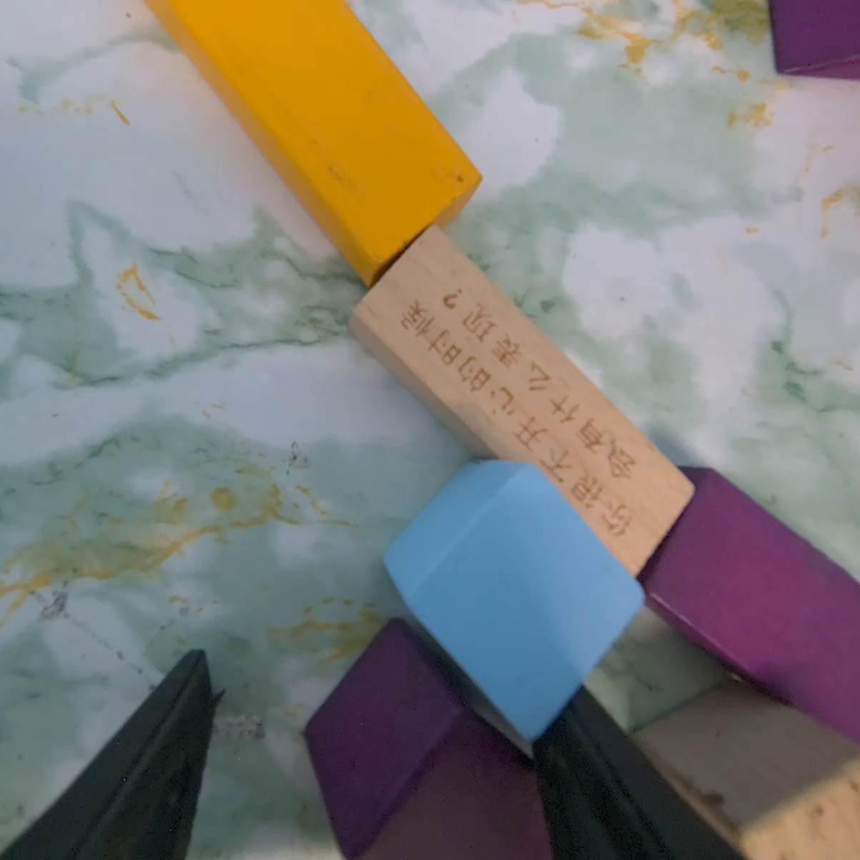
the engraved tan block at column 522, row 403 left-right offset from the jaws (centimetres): right by 3.2
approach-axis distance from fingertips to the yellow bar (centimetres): 4.8
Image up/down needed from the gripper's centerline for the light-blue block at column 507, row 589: up
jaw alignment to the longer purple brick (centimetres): right by 8.8, up by 0.7
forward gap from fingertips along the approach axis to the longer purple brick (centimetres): 1.0
